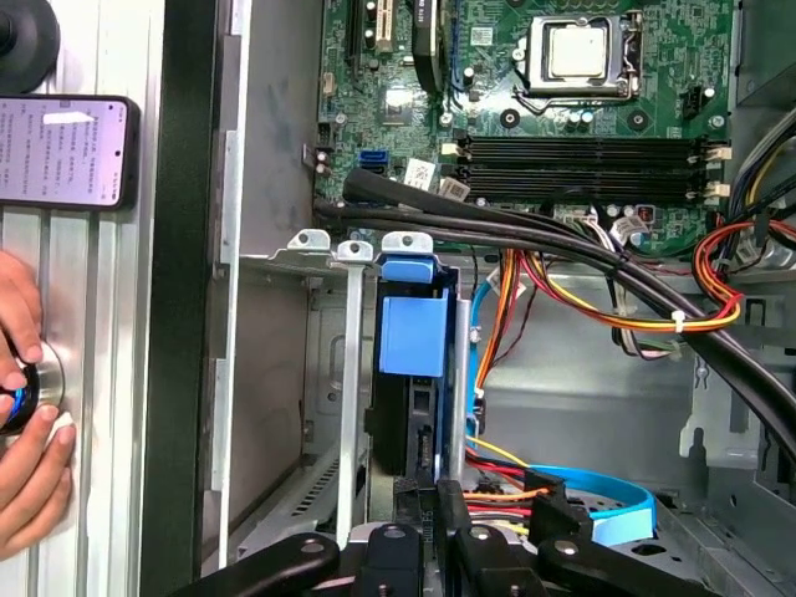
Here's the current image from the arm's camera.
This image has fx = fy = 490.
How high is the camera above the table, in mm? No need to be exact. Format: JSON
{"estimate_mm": 307}
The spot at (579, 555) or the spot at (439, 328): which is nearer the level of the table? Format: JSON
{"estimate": "spot at (439, 328)"}
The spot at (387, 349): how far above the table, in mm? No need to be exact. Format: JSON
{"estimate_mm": 145}
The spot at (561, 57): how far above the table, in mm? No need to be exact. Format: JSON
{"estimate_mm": 0}
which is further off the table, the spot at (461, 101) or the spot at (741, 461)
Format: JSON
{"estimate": "spot at (741, 461)"}
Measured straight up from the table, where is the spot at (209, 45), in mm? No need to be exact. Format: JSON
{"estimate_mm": 163}
